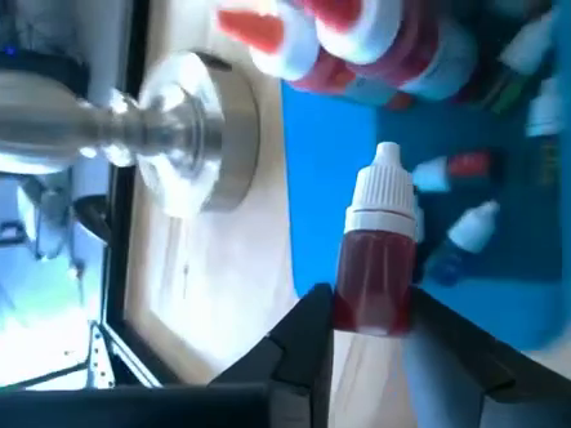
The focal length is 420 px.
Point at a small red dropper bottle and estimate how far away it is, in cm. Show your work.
Pixel: (377, 252)
Endpoints: (345, 233), (416, 243)
Apparent size = √((416 − 345)² + (243 − 233)²) = 72 px
Actual size ≈ 1.7 cm
Depth = focal length × actual size ÷ apparent size = 420 × 1.7 ÷ 72 = 9.9 cm
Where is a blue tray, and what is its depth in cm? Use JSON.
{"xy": [558, 197], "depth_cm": 18.9}
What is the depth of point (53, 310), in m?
3.032
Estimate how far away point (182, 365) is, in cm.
41.6
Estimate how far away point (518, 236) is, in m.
0.203
